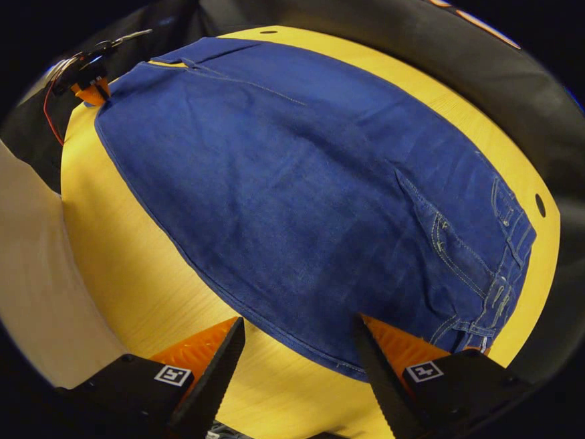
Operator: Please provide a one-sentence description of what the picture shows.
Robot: A blue denim garment with pale stitching lies spread on a yellowish wood-grain surface, with the black and orange fingers of a gripper in the foreground and another black and orange device at the upper left.
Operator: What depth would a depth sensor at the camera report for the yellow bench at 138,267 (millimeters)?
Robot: The yellow bench at 138,267 sits about 161 mm away.
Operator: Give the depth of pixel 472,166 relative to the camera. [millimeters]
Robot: That's 185 mm.
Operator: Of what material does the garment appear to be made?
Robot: Denim
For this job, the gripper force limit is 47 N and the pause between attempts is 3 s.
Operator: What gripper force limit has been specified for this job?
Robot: 47 N
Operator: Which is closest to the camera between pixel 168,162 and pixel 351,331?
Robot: The closer one is pixel 351,331.
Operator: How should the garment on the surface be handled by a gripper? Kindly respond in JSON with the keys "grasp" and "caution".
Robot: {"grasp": "Pinch the fabric at an edge and lift it slowly.", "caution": "Avoid dragging the fabric or catching the fingers in the pocket openings."}
